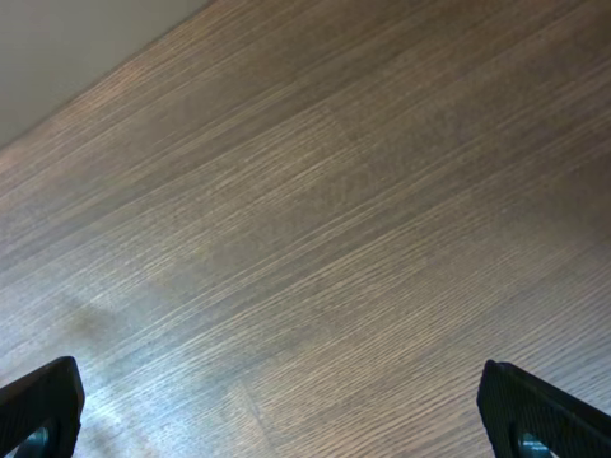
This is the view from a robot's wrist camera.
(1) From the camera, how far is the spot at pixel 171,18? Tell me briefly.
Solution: The depth at the spot at pixel 171,18 is 34.8 centimetres.
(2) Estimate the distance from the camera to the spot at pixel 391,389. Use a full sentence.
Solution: By my estimate, the spot at pixel 391,389 is 30.0 centimetres from the camera.
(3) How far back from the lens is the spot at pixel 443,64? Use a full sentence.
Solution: The range from the camera to the spot at pixel 443,64 is 33.3 centimetres.
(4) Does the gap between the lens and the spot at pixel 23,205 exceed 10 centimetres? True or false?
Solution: True
